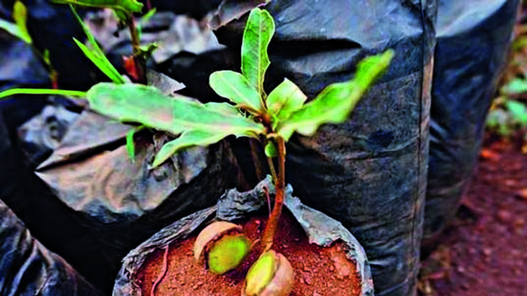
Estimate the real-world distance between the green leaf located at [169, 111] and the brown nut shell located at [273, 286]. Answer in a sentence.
Taking depth into account, the green leaf located at [169, 111] and the brown nut shell located at [273, 286] are 99mm apart.
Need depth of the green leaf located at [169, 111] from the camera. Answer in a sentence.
In this image, the depth of the green leaf located at [169, 111] is roughly 440mm.
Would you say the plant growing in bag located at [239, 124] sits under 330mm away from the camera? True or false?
false
